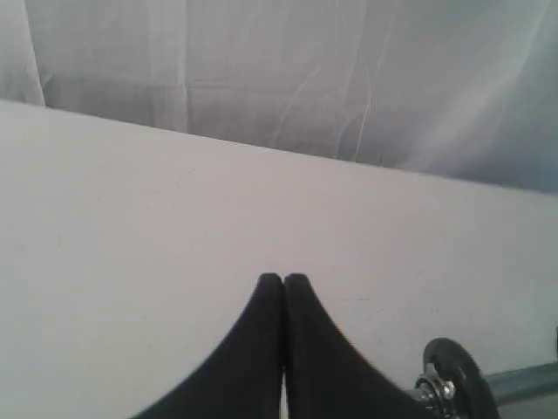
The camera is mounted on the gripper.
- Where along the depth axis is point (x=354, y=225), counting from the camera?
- 23 inches or so.
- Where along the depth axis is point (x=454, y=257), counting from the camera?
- 22 inches or so.
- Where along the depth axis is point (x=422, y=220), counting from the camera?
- 24 inches or so.
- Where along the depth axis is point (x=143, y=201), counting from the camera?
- 21 inches or so.
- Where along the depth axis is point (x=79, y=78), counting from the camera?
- 30 inches or so.
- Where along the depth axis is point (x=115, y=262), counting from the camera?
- 18 inches or so.
